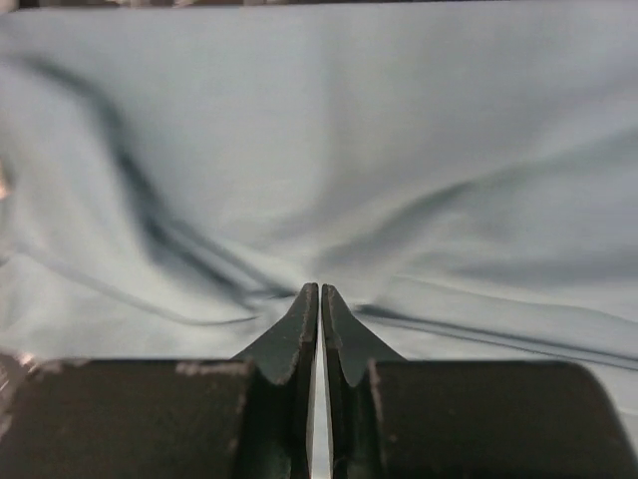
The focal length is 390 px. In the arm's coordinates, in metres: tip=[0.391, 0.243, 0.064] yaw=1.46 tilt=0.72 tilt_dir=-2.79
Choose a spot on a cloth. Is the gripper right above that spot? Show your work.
Cloth: at (431, 159)
Going straight down, the gripper lands at: (357, 259)
Offset right in the image: about 0.034 m
Offset up in the image: about 0.050 m
Image right, in the arm's axes = (cos(yaw), sin(yaw)) = (cos(1.46), sin(1.46)) = (0.111, 0.994)
Image up, in the arm's axes = (-sin(yaw), cos(yaw)) = (-0.994, 0.111)
Move = offset right * image right + offset up * image up = 0.034 * (0.111, 0.994) + 0.050 * (-0.994, 0.111) = (-0.046, 0.039) m
Goal = tip + move = (0.391, 0.243) + (-0.046, 0.039) = (0.345, 0.282) m
Length of the move = sqrt((-0.046)^2 + 0.039^2) = 0.060 m
Lined up (within 0.02 m)? 0.060 >= 0.02, so no
